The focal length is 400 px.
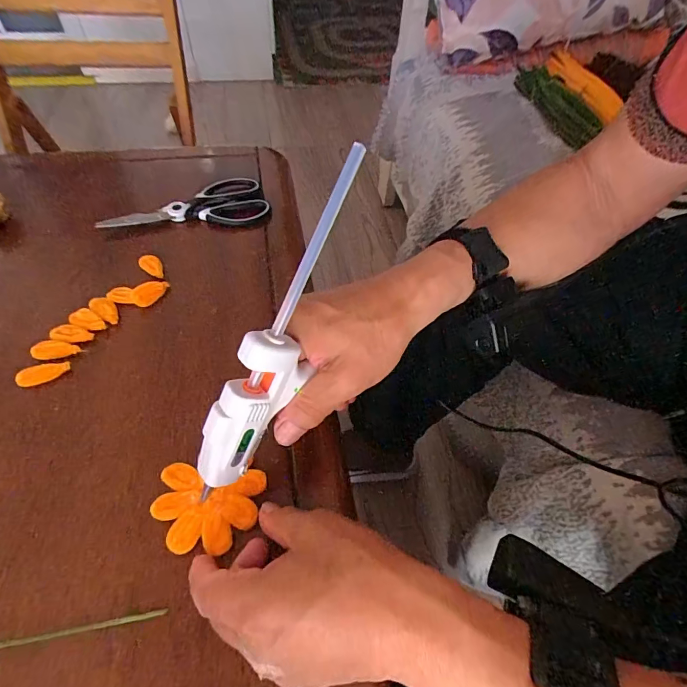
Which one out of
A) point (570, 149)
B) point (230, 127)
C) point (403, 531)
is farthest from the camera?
point (230, 127)

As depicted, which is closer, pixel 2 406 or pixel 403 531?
pixel 2 406

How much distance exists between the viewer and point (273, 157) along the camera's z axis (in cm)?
59.1

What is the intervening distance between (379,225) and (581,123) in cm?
59.7

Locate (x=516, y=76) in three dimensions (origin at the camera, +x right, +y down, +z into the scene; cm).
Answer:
(33.1, -51.0, 75.7)

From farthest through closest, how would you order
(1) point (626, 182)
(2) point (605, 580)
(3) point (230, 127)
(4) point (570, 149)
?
(3) point (230, 127), (4) point (570, 149), (2) point (605, 580), (1) point (626, 182)

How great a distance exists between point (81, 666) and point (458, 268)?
13.94 inches

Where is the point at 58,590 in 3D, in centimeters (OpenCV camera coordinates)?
(-19.1, 16.6, 26.6)

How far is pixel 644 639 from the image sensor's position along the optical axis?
1.037 ft

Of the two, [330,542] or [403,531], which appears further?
[403,531]

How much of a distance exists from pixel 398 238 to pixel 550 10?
1.943ft

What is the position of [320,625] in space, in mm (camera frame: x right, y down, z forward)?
(-11, 139, 195)

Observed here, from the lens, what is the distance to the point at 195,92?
1044 millimetres

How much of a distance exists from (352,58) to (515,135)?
89.0 centimetres

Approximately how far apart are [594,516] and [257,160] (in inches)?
24.50

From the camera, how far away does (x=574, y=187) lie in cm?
31.4

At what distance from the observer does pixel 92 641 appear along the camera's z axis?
0.815 feet

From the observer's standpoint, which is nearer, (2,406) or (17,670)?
(17,670)

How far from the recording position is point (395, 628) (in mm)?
194

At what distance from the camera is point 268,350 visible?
0.235 m

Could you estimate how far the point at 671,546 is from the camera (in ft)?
1.176

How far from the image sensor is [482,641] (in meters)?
0.183

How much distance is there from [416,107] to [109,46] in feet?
1.824
